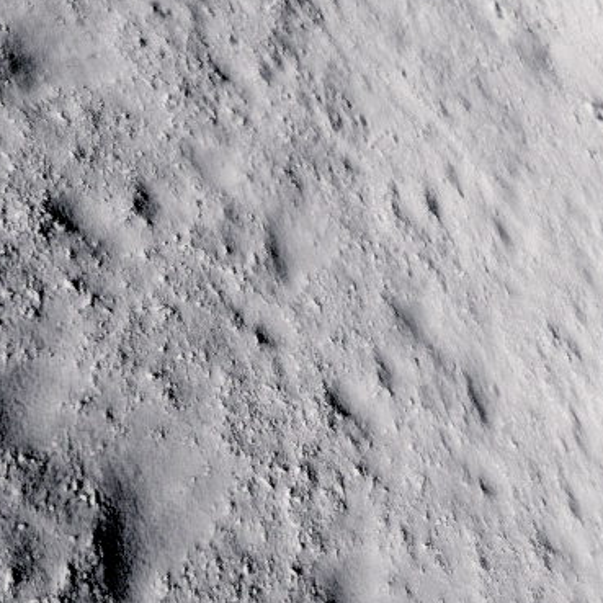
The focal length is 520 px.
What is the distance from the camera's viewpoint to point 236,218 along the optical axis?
755cm

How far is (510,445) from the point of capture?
859 cm

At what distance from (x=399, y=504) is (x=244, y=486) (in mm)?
2239

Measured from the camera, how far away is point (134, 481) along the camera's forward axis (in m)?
5.43

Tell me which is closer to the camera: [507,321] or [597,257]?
[507,321]

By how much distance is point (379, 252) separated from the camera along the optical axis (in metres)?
8.93

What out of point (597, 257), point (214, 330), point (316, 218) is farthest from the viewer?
point (597, 257)

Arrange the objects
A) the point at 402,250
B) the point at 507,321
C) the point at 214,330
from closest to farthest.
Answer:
the point at 214,330 < the point at 402,250 < the point at 507,321

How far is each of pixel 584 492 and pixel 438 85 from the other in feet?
30.9

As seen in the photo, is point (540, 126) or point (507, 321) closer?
point (507, 321)

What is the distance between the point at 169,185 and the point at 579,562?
8.43 m

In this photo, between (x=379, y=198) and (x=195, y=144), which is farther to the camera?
(x=379, y=198)

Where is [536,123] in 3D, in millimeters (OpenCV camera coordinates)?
(6582, -4982, 13760)

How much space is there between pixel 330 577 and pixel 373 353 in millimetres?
2968

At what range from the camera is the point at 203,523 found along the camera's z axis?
5638 mm

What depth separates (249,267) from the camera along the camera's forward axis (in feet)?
24.0

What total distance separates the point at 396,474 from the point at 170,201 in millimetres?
4754

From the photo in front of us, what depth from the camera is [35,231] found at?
587 centimetres

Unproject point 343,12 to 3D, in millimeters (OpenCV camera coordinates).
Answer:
(1013, -6852, 11754)

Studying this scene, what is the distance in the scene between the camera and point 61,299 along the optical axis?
573 centimetres

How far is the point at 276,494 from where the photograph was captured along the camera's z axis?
6.21 m

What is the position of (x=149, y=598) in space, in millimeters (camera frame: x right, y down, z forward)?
(-1349, 2659, 5112)

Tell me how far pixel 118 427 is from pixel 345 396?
9.83 ft
